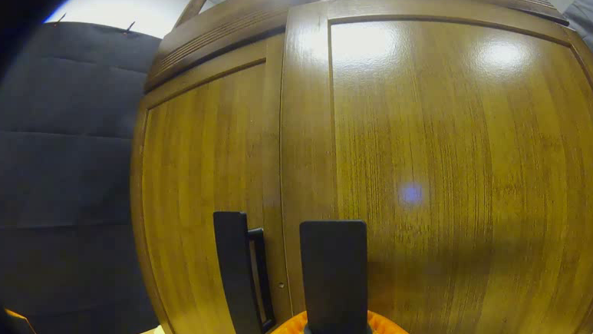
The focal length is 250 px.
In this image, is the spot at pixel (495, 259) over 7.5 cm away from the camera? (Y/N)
Y
